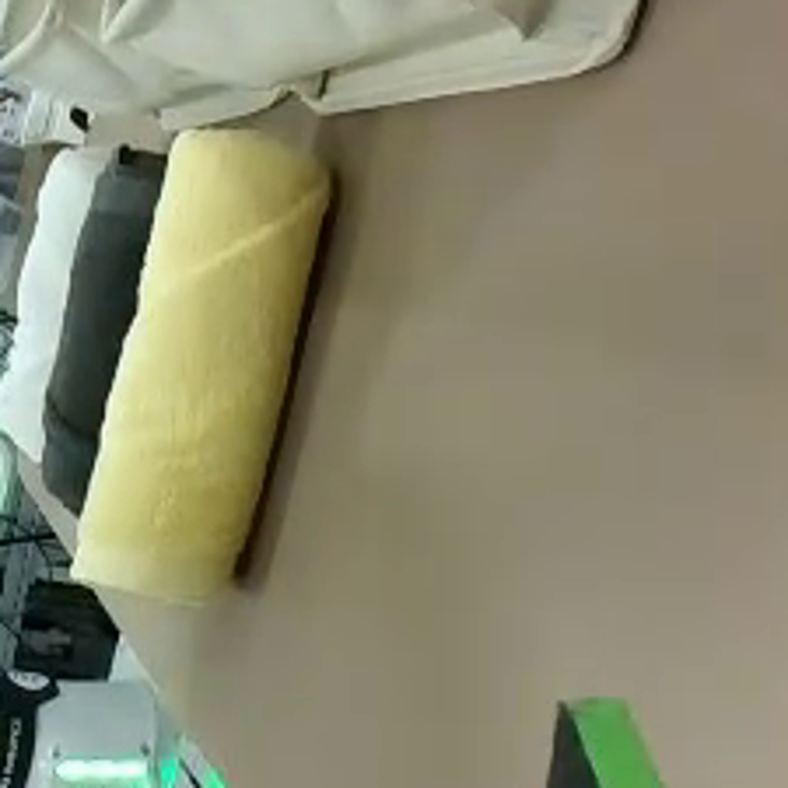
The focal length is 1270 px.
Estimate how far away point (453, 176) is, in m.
0.473
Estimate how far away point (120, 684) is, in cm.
112.4
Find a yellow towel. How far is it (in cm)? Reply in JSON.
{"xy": [197, 390], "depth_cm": 55.6}
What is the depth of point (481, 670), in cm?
38.9
